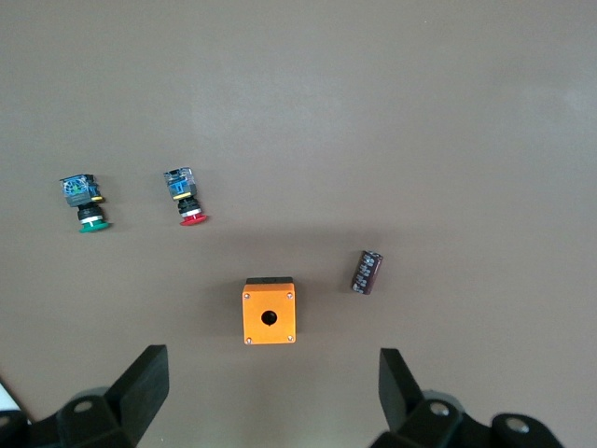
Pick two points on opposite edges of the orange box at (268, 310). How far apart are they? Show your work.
Actual size ~ 7.2 cm
Endpoints: (242, 310), (295, 310)
Size in pixels = 295 - 242 = 53 px
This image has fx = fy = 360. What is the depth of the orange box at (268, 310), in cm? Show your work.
Depth = focal length * actual size / size in pixels = 360 * 7.2 / 53 = 48.9 cm
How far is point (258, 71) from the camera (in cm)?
50.2
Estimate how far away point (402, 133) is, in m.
0.529
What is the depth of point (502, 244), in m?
0.569
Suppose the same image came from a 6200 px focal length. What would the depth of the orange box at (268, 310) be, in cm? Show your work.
Depth = focal length * actual size / size in pixels = 6200 * 7.2 / 53 = 842.3 cm
